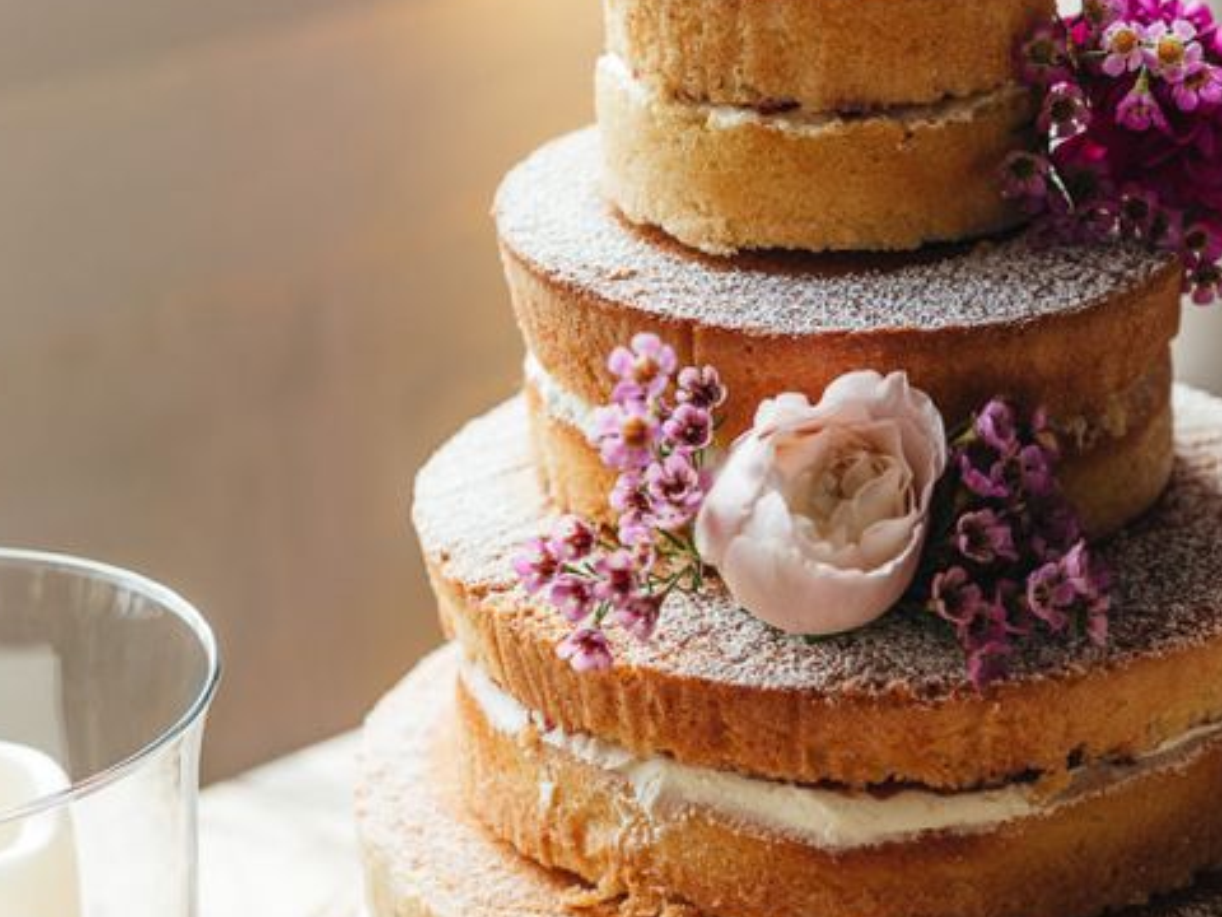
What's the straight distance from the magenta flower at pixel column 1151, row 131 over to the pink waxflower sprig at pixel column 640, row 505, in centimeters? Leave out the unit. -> 14.3
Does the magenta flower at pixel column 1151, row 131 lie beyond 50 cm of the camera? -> Yes
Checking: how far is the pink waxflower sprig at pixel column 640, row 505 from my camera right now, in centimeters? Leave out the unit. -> 87.3
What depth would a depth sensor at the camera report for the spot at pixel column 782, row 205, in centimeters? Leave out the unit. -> 89.3
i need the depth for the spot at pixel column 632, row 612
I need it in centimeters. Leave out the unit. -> 87.4
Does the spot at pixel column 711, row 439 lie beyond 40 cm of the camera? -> Yes
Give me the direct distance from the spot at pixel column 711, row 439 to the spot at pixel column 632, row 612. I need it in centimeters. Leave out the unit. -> 4.3
